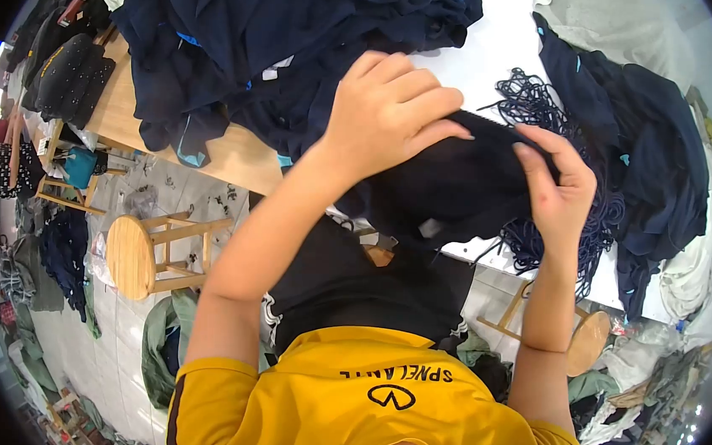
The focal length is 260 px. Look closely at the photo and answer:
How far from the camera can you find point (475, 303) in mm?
1249

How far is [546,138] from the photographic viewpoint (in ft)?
0.51

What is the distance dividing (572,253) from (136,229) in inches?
40.16

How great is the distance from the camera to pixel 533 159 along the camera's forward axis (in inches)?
6.92

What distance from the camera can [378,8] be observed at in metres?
0.32

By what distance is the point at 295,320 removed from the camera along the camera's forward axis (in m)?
0.43

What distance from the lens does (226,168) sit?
47.2 cm

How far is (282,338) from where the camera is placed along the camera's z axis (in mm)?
401

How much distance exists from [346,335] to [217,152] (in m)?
0.42

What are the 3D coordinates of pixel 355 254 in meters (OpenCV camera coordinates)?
(-0.001, 0.070, 0.569)

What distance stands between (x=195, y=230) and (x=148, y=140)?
0.60m

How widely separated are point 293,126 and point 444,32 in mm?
342

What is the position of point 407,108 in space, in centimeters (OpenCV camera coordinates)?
(3.5, -7.8, 16.5)

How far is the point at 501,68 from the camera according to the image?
470 millimetres

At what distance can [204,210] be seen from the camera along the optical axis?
1217 mm

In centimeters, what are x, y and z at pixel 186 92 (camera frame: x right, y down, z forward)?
(-31.9, -23.6, 36.3)

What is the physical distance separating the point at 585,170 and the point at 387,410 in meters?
0.28
